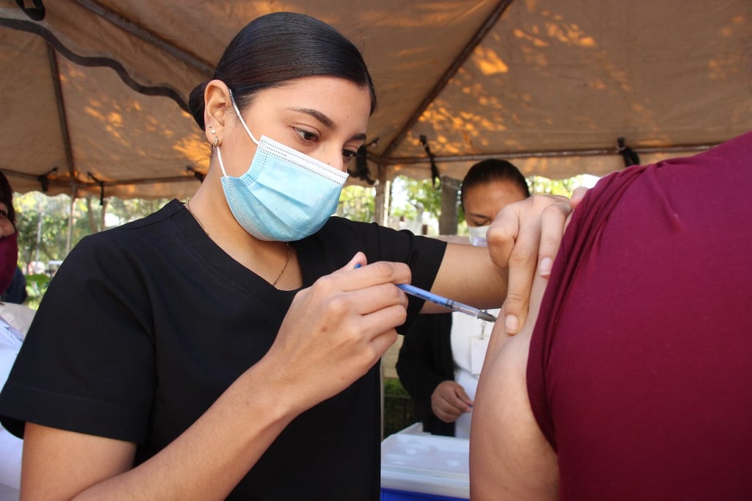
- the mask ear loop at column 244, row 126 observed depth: 83 centimeters
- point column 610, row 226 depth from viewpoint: 58 centimeters
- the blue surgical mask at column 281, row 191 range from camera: 84 centimeters
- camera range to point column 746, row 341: 52 centimeters
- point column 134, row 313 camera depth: 71 centimeters
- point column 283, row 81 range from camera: 80 centimeters
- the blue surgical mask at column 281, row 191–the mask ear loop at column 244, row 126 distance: 8 centimeters
